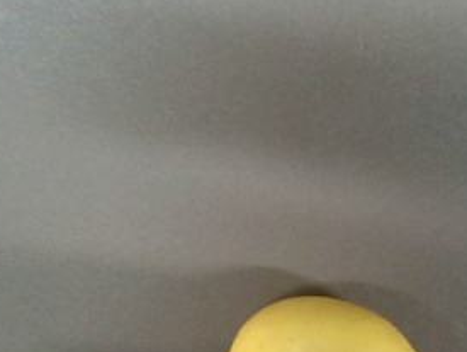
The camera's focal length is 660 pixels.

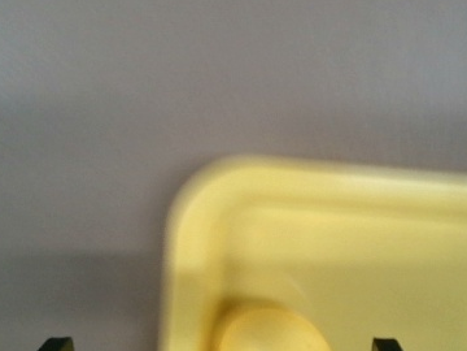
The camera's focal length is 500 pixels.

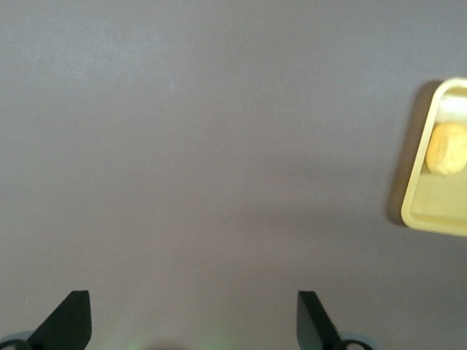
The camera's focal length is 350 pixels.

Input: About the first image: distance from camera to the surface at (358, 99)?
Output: 6.4 in
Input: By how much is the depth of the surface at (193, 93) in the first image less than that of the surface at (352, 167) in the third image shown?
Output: 18.5 in
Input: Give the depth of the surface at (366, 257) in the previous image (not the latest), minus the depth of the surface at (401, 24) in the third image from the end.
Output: 4.1 in
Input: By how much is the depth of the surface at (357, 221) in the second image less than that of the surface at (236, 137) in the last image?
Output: 14.0 in
